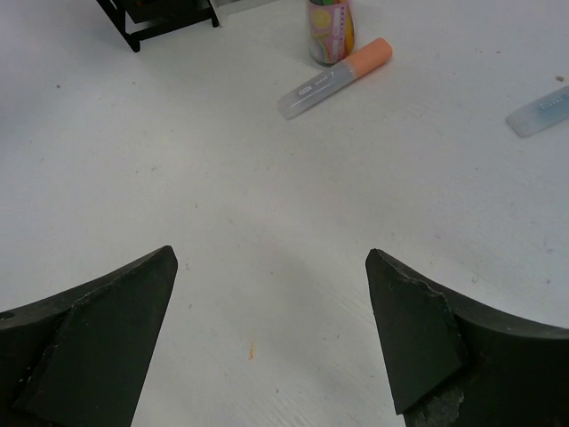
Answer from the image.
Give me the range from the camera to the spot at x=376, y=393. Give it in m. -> 0.236
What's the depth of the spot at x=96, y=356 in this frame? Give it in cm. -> 8.7
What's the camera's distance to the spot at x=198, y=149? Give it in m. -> 0.343
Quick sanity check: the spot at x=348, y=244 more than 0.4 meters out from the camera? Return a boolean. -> false
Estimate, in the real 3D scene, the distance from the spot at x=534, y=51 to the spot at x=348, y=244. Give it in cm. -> 24.6
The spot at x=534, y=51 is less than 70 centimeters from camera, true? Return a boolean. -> true
